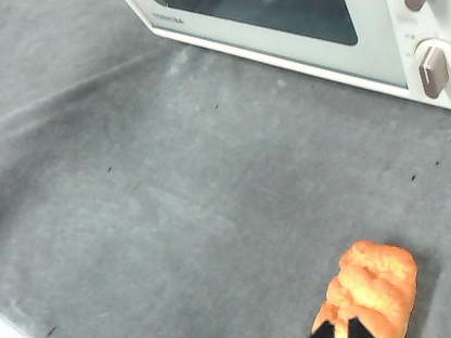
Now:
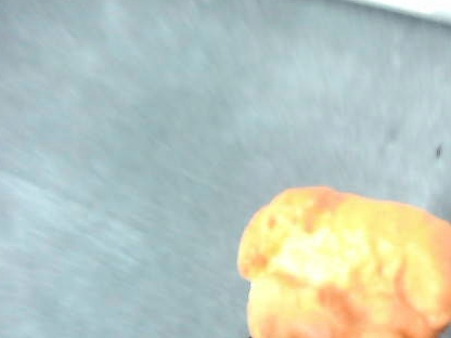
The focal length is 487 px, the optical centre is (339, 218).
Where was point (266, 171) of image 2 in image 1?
[309, 188]
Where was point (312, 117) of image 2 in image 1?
[340, 156]
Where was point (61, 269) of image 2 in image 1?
[185, 242]
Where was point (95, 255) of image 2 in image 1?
[206, 235]
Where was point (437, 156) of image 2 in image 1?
[412, 180]
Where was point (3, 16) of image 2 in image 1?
[158, 95]
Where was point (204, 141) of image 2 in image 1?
[274, 170]
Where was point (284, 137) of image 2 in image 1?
[322, 168]
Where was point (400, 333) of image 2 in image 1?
moved
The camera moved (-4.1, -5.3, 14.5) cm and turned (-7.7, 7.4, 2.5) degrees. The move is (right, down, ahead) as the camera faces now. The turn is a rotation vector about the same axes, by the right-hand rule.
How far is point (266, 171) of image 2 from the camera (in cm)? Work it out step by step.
Match in image 1: (309, 188)
Lens distortion: small
Without the rotation = (309, 188) rotated by (7.7, -7.4, -2.5) degrees = (241, 123)
Parallax in y = 123 - 171 = -48 px
Pixels from centre = 123 - 218 = -95 px
Depth = (focal length × move down - pixels from centre × move ahead) / parallax = (487 × (-5.3) - (-95) × 14.5) / (-48) = (-2581.1 - (-1377.5)) / (-48) = -1203.6 / (-48) = 25.1 cm
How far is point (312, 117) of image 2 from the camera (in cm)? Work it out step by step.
Match in image 1: (340, 156)
Lens distortion: small
Without the rotation = (340, 156) rotated by (7.7, -7.4, -2.5) degrees = (272, 88)
Parallax in x = 272 - 312 = -40 px
Pixels from centre = 272 - 339 = -67 px
Depth = (focal length × move right - pixels from centre × move ahead) / parallax = (487 × (-4.1) - (-67) × 14.5) / (-40) = (-1996.7 - (-971.5)) / (-40) = -1025.2 / (-40) = 25.6 cm
